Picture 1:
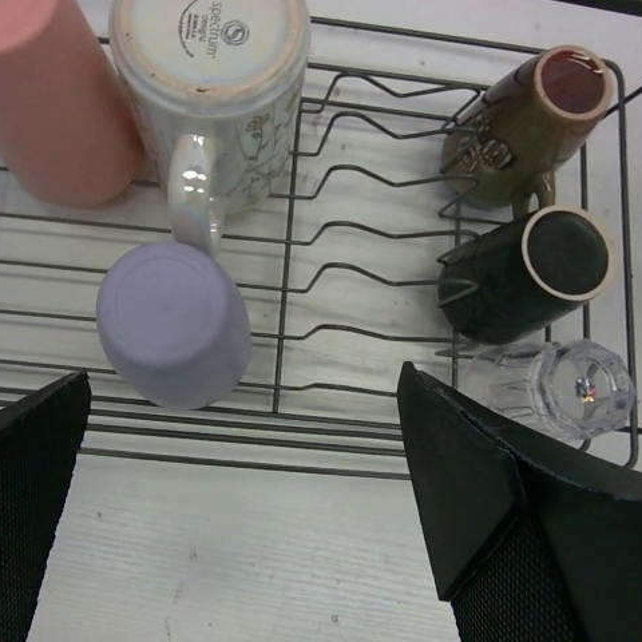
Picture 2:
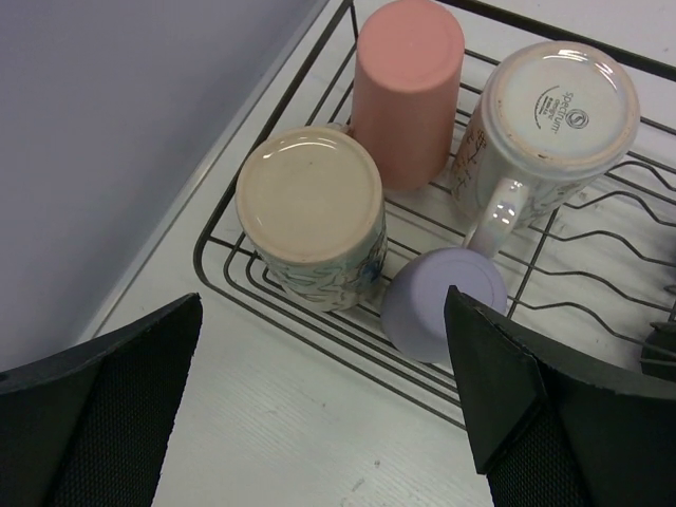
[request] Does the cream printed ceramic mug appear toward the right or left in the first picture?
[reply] Left
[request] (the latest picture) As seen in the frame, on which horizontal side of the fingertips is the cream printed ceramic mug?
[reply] Right
